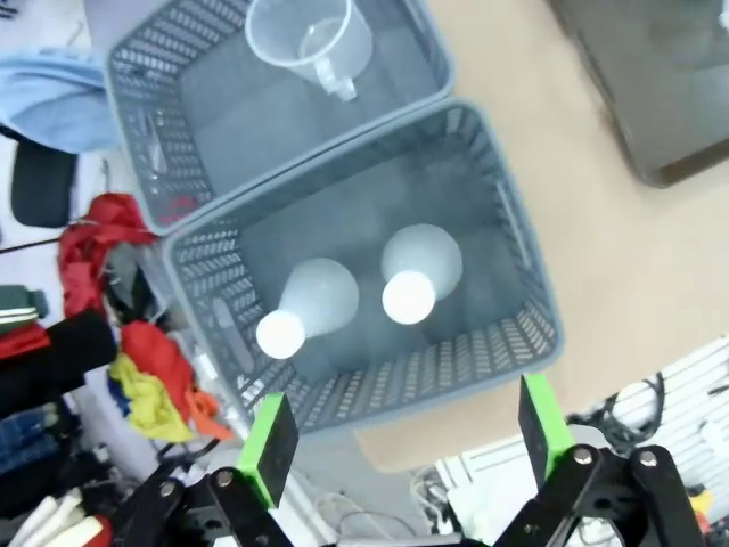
true width of the white conical flask near (320, 299) (centimetres): 6.3
depth at the white conical flask near (320, 299) (centimetres): 38.3
